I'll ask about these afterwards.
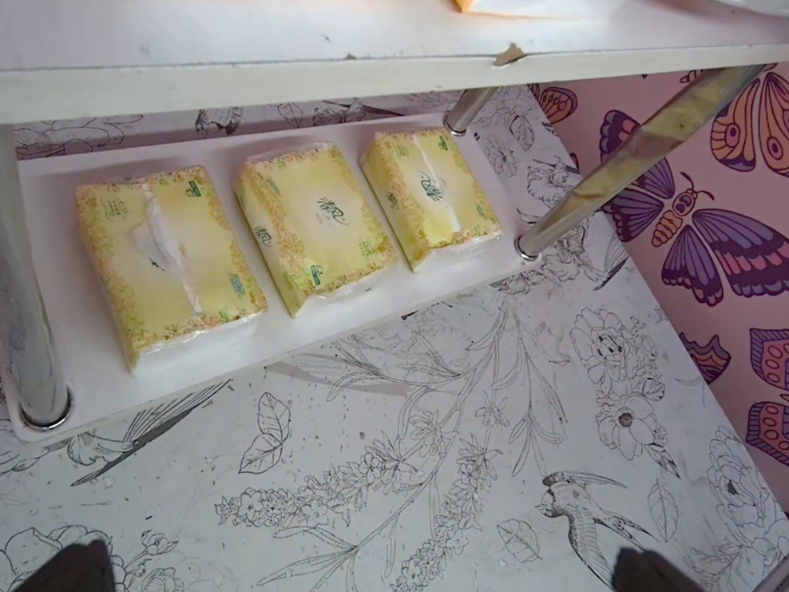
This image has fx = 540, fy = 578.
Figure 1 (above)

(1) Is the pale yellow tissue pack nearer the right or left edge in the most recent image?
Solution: Left.
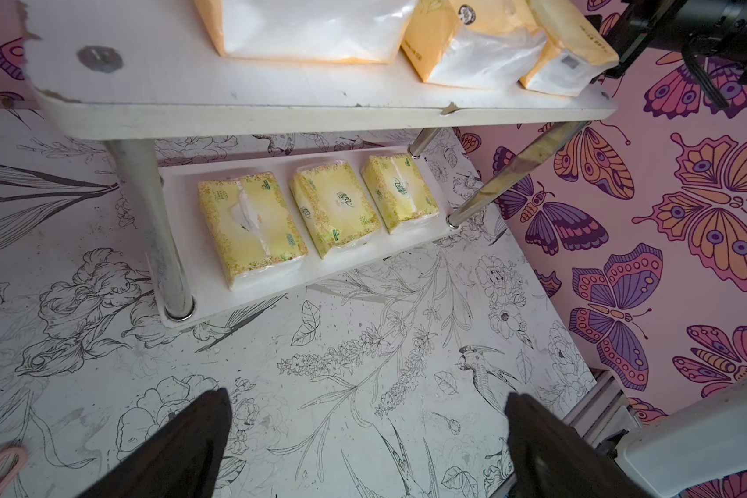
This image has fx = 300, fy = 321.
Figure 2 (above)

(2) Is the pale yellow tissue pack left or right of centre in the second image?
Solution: Left.
